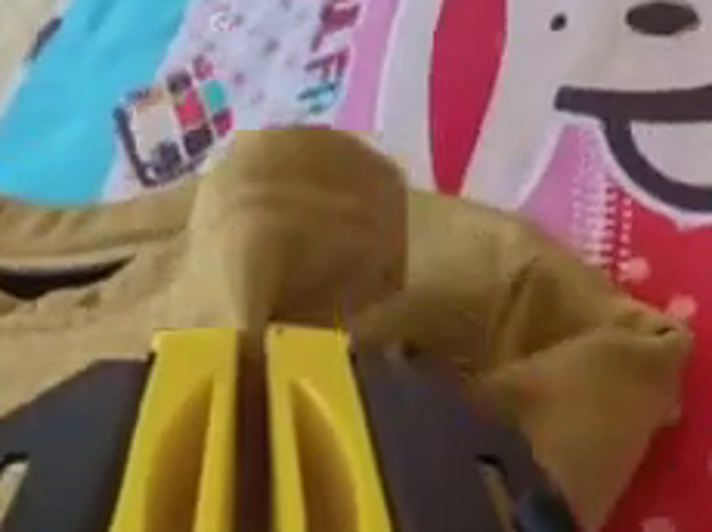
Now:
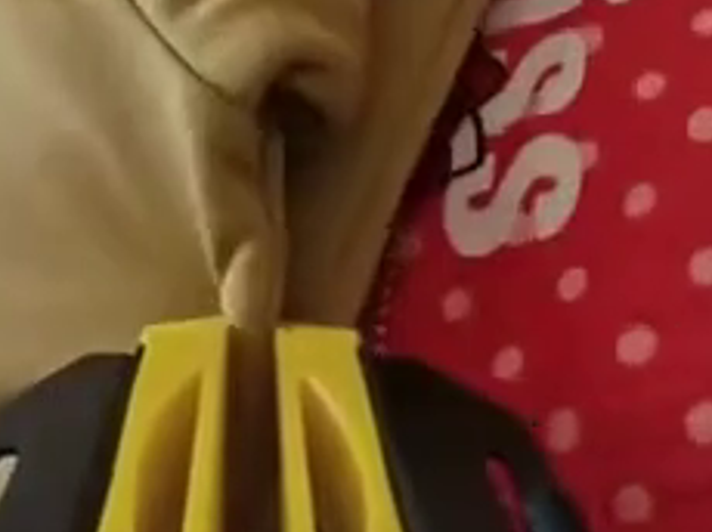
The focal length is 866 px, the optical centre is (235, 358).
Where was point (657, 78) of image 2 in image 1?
out of view
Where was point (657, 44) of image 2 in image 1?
out of view
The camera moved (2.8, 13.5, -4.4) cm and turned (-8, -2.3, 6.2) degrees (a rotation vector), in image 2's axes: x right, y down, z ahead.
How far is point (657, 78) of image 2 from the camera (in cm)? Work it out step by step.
Same point in image 1: out of view, so can't triangulate
Depth ≈ 17.8 cm
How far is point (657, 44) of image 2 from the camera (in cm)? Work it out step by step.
Same point in image 1: out of view, so can't triangulate
Depth ≈ 18.1 cm
